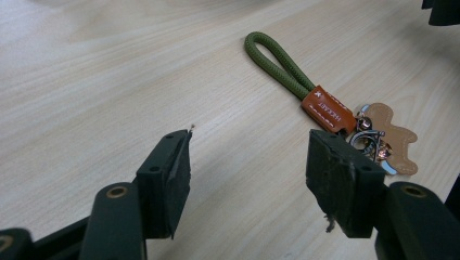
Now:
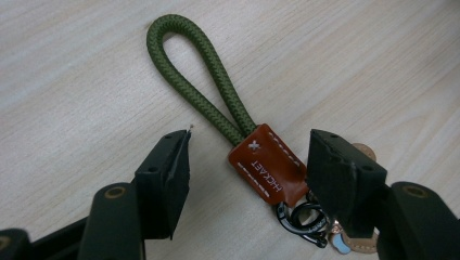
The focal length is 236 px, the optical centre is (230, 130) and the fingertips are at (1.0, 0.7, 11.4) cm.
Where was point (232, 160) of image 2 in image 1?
[305, 103]
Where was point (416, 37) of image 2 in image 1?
[390, 54]
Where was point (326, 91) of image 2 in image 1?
[348, 77]
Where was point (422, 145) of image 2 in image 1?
[418, 112]
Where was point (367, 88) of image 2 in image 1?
[371, 78]
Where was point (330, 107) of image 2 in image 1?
[353, 86]
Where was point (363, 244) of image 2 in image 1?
[407, 167]
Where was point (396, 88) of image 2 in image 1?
[389, 79]
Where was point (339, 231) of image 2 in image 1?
[384, 157]
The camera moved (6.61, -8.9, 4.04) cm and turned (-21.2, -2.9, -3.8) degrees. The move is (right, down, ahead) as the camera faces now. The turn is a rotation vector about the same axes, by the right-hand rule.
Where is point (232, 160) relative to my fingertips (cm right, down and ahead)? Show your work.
In image 1: (305, 103)
Lens distortion: small
With the camera's turn undone = (305, 103) rotated by (21.2, 2.9, 3.8) degrees = (333, 11)
Disparity in y = 11 − 160 = -149 px
Pixels from centre = 11 − 130 = -119 px
Depth = (focal length × move down − pixels from centre × move ahead) / disparity = (236 × (-8.9) − (-119) × 4.04) / (-149) = (-2100.4 − (-480.76)) / (-149) = -1619.64 / (-149) = 10.9 cm
Right of the camera = (x − centre x) × depth / focal length = (232 − 230) × 10.9 / 236 = 0.1 cm
Down from the camera = (y − centre y) × depth / focal length = (160 − 130) × 10.9 / 236 = 1.4 cm
Offset = (right, down, depth) − fingertips = (0.1, 1.4, 10.9) − (1.0, 0.7, 11.4) = (-0.9, 0.7, -0.5) cm
Between the fingers? yes
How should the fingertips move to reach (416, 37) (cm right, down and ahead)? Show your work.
In image 1: (390, 54)
Lens distortion: small
With the camera's turn undone = (390, 54) rotated by (21.2, 2.9, 3.8) degrees = (456, -52)
Disparity in y = -52 − 37 = -89 px
Pixels from centre = -52 − 130 = -182 px
Depth = (focal length × move down − pixels from centre × move ahead) / disparity = (236 × (-8.9) − (-182) × 4.04) / (-89) = (-2100.4 − (-735.28)) / (-89) = -1365.12 / (-89) = 15.3 cm
Right of the camera ≈ 12.2 cm
Down from the camera ≈ -6.1 cm
Offset = (right, down, depth) − fingertips = (12.2, -6.1, 15.3) − (1.0, 0.7, 11.4) = (11.2, -6.8, 3.9) cm
Between the fingers? no
